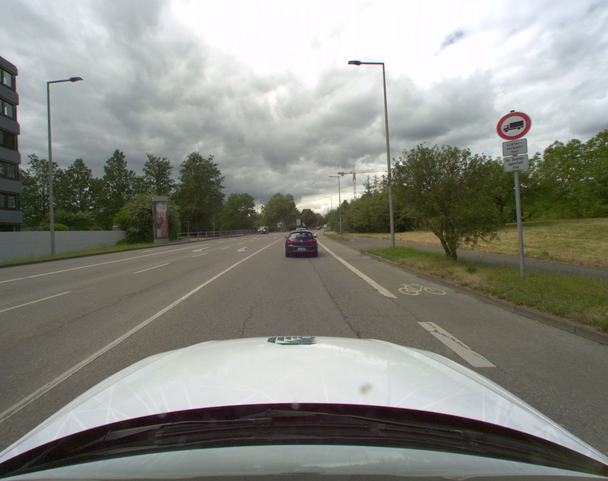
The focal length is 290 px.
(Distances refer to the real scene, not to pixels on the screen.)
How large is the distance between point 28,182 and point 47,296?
66818mm

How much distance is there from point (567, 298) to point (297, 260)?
10.3 meters

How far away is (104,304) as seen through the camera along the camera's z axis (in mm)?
6008

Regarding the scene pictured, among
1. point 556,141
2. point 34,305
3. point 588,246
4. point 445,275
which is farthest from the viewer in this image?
point 556,141

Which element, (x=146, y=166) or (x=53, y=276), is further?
(x=146, y=166)

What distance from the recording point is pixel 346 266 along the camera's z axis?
11.7 m

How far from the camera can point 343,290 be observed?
728 cm

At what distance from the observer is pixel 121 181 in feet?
174

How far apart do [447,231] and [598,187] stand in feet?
35.3

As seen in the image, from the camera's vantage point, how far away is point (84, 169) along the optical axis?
53.2m

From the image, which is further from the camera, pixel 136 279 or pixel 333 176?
pixel 333 176

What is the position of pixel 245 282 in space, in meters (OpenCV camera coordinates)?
(-1.70, 1.17, 8.43)

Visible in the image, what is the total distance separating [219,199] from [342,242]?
90.2 ft

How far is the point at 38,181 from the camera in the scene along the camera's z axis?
51160 millimetres

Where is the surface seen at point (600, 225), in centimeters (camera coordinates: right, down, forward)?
(1586, -85, 1673)

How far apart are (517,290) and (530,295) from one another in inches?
13.6

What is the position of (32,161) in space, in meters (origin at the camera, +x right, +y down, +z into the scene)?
(-51.29, -14.64, 51.53)

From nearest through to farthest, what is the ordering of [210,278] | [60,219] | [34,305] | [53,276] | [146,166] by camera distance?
[34,305] < [210,278] < [53,276] < [60,219] < [146,166]

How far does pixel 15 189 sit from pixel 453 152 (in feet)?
140

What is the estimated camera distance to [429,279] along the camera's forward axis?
8.49 meters

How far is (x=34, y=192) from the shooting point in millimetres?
50529

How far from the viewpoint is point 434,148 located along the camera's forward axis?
28.8 feet
